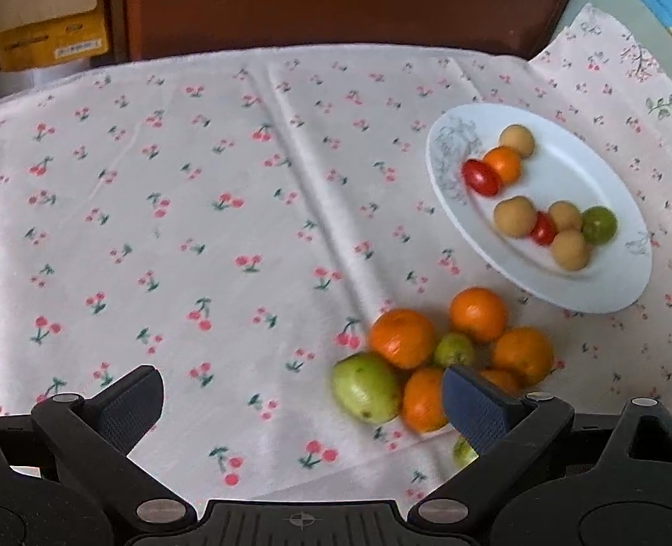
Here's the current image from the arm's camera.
What distance is the spot at pixel (x=327, y=469) from the camera at? Reply in plain English.

The estimated depth of the spot at pixel (x=327, y=469) from the camera is 0.211 metres.

The spot at pixel (x=297, y=297) from the spot at pixel (x=355, y=255), distance? Reply in plain English.

The distance separating the spot at pixel (x=297, y=297) and the spot at pixel (x=355, y=255) is roughly 0.045 metres.

In terms of depth, which comes first from the camera: the spot at pixel (x=377, y=55) or the spot at pixel (x=297, y=297)? Reply in plain English.

For the spot at pixel (x=377, y=55) versus the spot at pixel (x=297, y=297), closer to the camera is the spot at pixel (x=297, y=297).

Give the range difference of the spot at pixel (x=345, y=103) relative to the spot at pixel (x=390, y=243). Reply in plain English.

The additional distance from the camera to the spot at pixel (x=345, y=103), beyond the spot at pixel (x=390, y=243), is 0.065 metres.

how much farther is the spot at pixel (x=207, y=91) compared to the spot at pixel (x=355, y=255)
Reply in plain English.

Depth-wise, the spot at pixel (x=207, y=91) exceeds the spot at pixel (x=355, y=255) by 0.054 metres.

